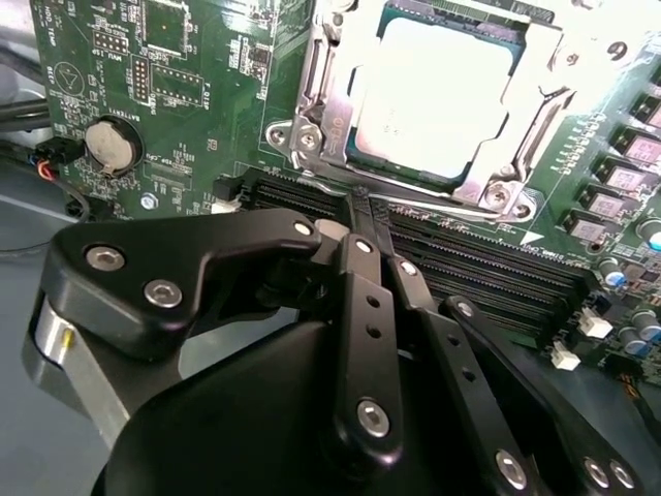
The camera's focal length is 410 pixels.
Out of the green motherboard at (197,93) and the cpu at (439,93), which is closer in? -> cpu
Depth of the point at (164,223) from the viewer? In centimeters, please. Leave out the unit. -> 8.7
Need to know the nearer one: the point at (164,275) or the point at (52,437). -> point at (164,275)
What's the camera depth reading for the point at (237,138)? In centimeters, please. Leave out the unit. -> 15.7
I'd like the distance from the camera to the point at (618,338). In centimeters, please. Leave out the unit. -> 17.4
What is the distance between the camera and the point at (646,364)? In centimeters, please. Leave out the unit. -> 17.8
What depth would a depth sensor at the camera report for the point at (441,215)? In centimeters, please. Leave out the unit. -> 15.7
